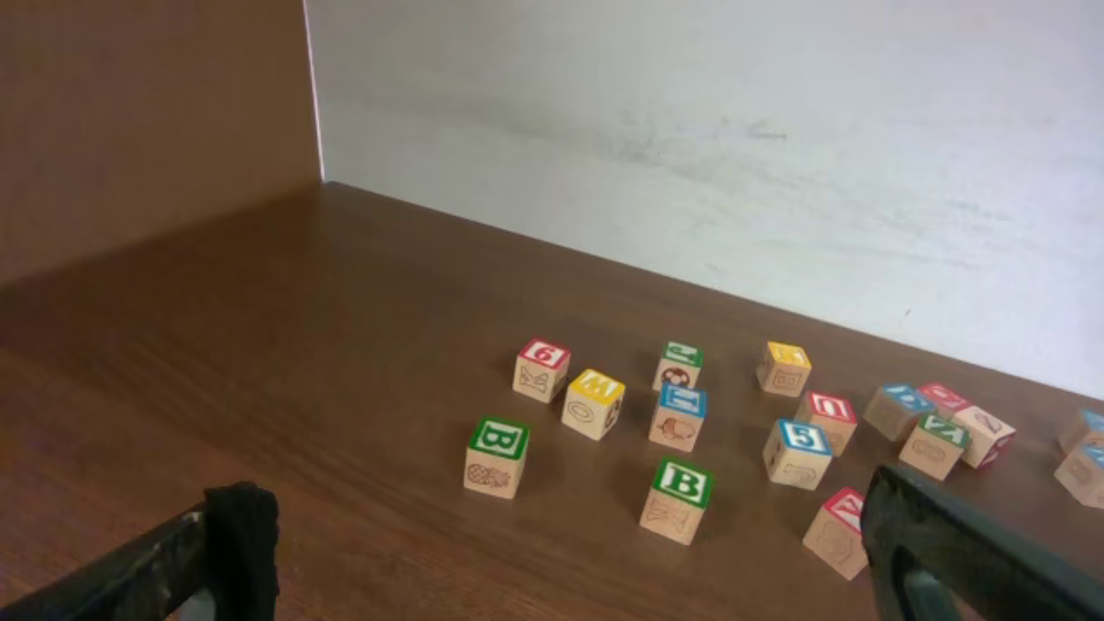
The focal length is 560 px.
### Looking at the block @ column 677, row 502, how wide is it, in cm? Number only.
2.9

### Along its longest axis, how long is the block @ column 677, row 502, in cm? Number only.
4.1

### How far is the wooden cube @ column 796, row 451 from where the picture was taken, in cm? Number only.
34.9

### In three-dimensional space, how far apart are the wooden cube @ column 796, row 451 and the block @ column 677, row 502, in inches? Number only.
4.0

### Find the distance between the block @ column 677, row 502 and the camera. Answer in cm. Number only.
29.8

